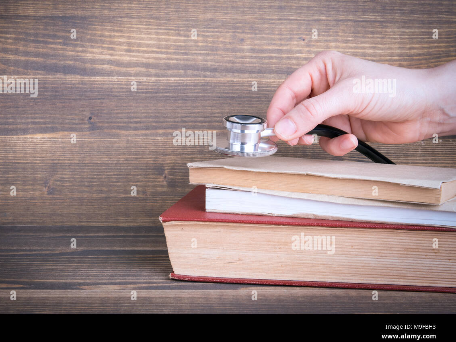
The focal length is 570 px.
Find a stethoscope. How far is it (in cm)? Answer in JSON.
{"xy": [258, 141], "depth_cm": 43.2}
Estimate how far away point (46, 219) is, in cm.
57.8
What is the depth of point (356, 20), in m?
0.564
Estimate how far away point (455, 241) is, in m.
0.401
